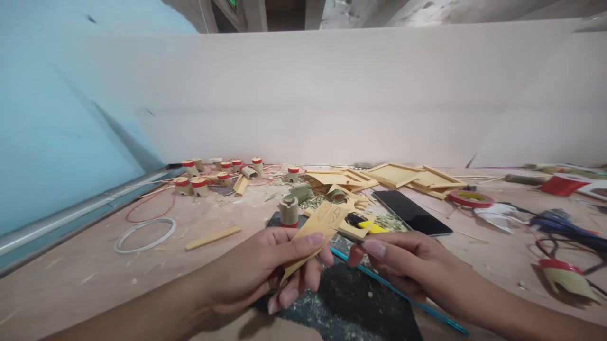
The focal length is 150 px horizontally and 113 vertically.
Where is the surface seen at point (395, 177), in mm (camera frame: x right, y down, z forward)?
(289, 29, 444)

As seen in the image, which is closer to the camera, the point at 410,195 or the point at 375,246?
the point at 375,246

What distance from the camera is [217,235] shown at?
280 millimetres

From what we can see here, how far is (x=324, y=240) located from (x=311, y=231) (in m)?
0.022

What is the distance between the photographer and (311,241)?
15.2 cm

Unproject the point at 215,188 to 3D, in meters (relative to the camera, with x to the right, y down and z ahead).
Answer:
(-0.256, 0.072, 0.444)

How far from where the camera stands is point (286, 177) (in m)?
0.492

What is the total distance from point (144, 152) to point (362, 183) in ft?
3.124

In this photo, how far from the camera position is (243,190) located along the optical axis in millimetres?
423

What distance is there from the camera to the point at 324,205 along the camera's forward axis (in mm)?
183

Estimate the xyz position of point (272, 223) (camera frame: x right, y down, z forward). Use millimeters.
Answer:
(-58, 149, 310)

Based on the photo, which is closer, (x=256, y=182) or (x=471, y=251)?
(x=471, y=251)

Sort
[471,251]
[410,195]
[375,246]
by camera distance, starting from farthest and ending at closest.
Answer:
[410,195] > [471,251] > [375,246]

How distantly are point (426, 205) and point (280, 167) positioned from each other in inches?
18.57

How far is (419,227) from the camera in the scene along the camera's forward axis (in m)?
0.818

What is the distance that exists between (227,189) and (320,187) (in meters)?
0.276

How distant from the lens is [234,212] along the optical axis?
0.344 m

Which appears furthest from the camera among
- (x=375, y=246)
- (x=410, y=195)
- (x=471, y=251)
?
(x=410, y=195)

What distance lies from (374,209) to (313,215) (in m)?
0.240

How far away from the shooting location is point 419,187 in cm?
42.2

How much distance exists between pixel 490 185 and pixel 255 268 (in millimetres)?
731

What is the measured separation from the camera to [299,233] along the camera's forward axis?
0.553 ft
